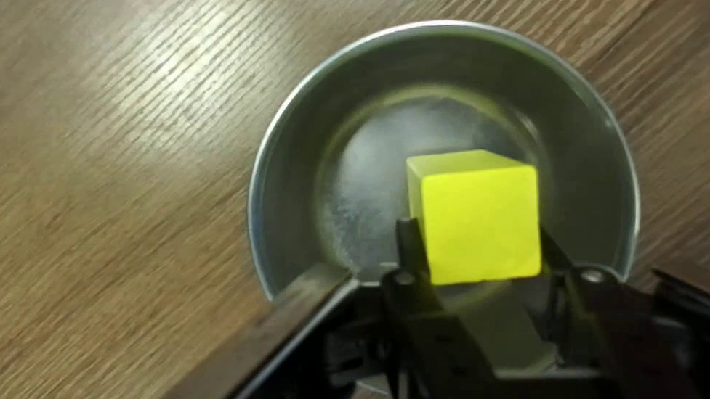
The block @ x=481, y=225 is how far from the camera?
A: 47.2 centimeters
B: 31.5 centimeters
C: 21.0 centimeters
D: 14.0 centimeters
D: 14.0 centimeters
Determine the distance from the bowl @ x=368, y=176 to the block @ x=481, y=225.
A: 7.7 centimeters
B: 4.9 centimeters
A: 7.7 centimeters
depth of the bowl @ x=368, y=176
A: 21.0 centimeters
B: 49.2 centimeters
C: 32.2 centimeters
A: 21.0 centimeters
